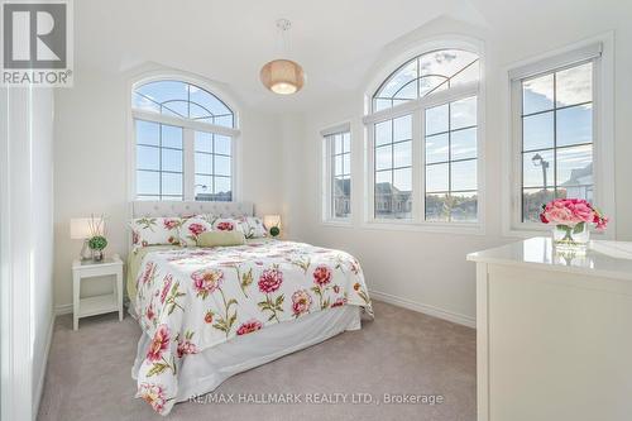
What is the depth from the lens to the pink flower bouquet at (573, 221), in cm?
129.8
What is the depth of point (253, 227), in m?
3.83
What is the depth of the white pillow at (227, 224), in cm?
346.9
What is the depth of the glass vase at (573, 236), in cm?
130.1
